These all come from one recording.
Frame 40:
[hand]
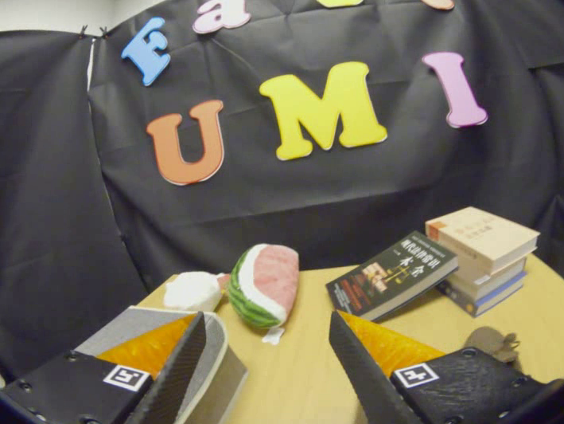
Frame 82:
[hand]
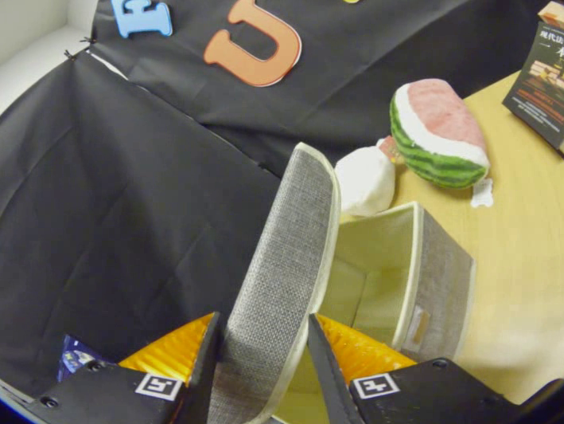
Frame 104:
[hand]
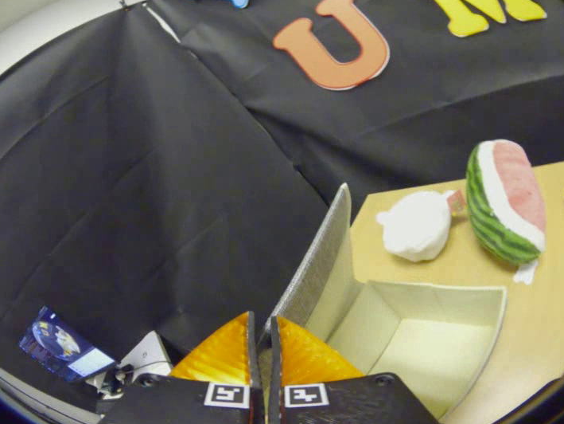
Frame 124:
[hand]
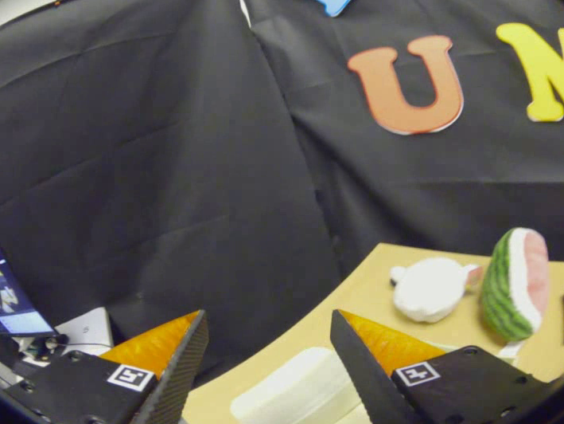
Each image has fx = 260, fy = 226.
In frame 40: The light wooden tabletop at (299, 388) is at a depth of 0.323 m.
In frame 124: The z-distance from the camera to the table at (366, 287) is 0.623 m.
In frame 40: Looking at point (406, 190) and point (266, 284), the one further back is point (406, 190).
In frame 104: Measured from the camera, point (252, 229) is 0.961 m away.
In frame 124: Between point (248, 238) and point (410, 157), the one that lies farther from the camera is point (248, 238).
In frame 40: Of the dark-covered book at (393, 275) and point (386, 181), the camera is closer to the dark-covered book at (393, 275).
